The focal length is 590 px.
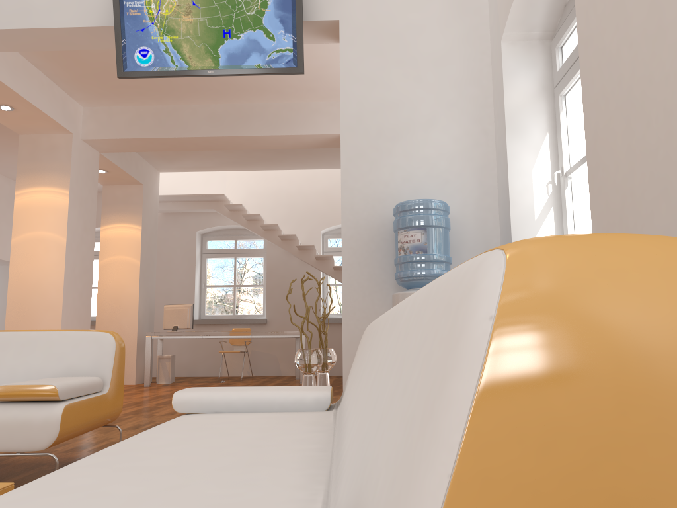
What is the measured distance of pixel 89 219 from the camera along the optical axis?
7144mm

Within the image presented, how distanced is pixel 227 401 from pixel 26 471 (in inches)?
57.0

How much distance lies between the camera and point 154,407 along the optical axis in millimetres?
5490

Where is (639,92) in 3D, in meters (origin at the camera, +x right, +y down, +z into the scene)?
(1.06, -0.57, 2.07)

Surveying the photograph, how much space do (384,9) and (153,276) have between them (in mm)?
6296

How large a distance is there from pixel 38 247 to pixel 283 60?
3960mm

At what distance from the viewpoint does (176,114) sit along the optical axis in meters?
6.96

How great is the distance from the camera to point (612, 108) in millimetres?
2291

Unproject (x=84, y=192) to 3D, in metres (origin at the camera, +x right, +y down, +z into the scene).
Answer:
(-3.04, -0.74, 7.03)

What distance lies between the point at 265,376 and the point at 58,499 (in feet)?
31.9

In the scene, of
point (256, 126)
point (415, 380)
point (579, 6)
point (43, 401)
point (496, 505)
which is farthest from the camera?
point (256, 126)

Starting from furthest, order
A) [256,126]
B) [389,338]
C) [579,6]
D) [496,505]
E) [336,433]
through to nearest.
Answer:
[256,126] > [579,6] > [336,433] > [389,338] > [496,505]

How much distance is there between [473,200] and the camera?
418cm

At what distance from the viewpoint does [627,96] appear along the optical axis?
2.16 metres

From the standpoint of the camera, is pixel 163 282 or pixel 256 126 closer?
pixel 256 126

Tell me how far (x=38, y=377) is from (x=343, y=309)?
1945 mm

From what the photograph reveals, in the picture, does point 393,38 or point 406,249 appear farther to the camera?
point 393,38

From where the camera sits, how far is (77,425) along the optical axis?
2.52 m

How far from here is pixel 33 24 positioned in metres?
4.51

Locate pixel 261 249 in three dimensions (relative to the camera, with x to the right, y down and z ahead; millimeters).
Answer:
(-1450, -81, 11038)

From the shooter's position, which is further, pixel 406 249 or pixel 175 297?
pixel 175 297

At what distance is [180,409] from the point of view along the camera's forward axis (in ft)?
6.36

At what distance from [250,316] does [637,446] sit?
10.8 metres
